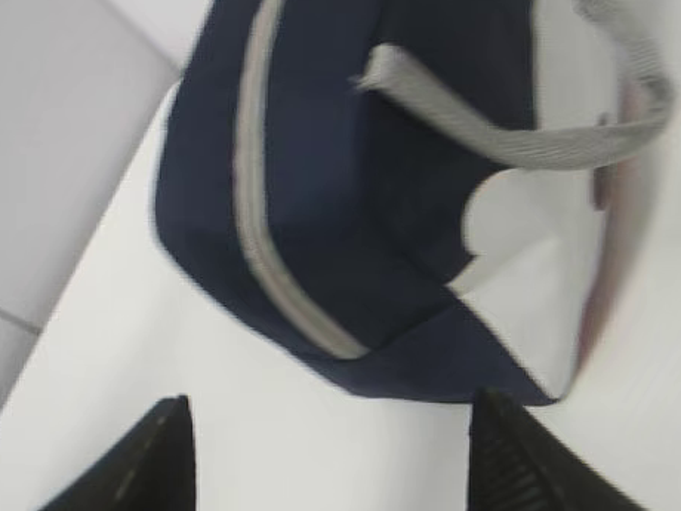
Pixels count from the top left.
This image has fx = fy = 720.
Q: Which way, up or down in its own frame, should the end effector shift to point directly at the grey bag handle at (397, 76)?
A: Go up.
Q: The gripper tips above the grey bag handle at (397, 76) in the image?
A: No.
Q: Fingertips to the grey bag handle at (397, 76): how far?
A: The gap is 16.8 centimeters.
